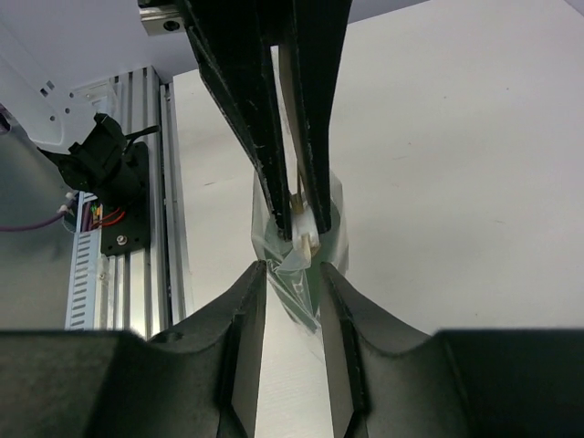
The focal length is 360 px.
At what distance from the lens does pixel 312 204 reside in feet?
0.405

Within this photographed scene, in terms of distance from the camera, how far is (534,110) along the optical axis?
514 millimetres

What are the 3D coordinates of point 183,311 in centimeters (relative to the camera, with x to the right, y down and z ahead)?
(-14.0, 11.1, 44.6)

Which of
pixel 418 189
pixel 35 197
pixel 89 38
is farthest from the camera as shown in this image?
pixel 89 38

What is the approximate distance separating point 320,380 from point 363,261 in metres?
0.147

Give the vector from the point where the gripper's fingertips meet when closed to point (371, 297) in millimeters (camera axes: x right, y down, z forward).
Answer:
(91, 67, 269)

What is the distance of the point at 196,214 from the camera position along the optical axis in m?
0.515

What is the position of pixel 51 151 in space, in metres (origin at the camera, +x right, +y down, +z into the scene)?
(-0.280, -0.082, 0.405)

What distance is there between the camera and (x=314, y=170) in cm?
11.5

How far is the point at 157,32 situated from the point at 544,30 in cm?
69.9

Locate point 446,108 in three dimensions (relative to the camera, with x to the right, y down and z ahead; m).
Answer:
(0.230, -0.175, 0.542)

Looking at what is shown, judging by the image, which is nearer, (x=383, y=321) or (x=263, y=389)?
(x=383, y=321)

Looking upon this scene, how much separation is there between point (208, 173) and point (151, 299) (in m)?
0.204

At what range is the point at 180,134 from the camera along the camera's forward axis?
23.71 inches

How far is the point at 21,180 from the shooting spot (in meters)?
0.608

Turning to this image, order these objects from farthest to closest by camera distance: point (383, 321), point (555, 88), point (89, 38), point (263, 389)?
point (89, 38)
point (555, 88)
point (263, 389)
point (383, 321)

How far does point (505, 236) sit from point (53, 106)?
52.8cm

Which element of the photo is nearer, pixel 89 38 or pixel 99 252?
pixel 99 252

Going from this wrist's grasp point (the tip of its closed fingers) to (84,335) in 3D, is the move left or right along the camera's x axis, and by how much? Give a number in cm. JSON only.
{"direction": "left", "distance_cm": 1.9}

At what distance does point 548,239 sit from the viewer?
0.418 metres

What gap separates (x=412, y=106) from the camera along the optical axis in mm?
553

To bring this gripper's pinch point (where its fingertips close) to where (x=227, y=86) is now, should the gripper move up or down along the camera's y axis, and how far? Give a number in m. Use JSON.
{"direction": "up", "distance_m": 0.057}

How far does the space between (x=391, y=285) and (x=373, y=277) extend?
23mm

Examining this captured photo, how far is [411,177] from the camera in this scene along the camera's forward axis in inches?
19.30

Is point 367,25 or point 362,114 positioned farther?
point 367,25

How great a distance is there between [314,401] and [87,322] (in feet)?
0.999

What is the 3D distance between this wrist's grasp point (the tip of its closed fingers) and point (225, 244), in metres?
0.347
